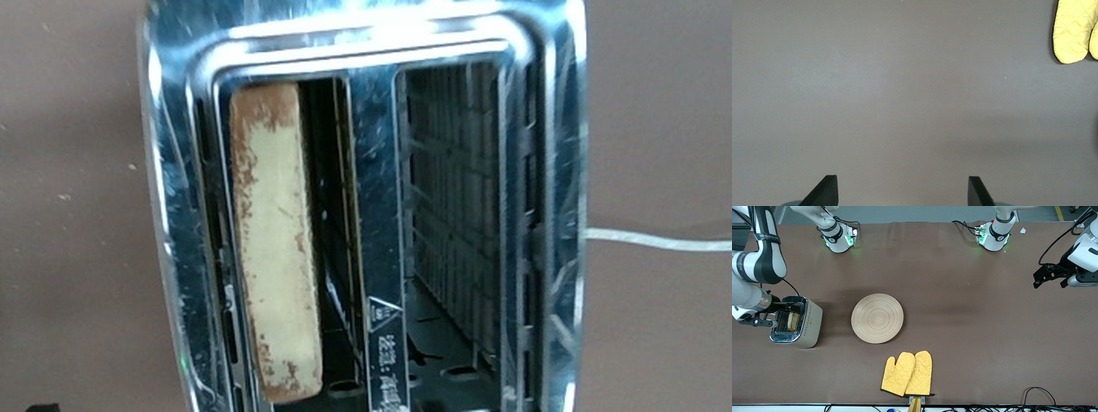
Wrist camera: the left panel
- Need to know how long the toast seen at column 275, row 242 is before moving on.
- 4.6 in end to end.
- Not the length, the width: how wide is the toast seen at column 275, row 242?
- I'd put it at 1.0 in.
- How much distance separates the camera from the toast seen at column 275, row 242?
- 8.1 in.
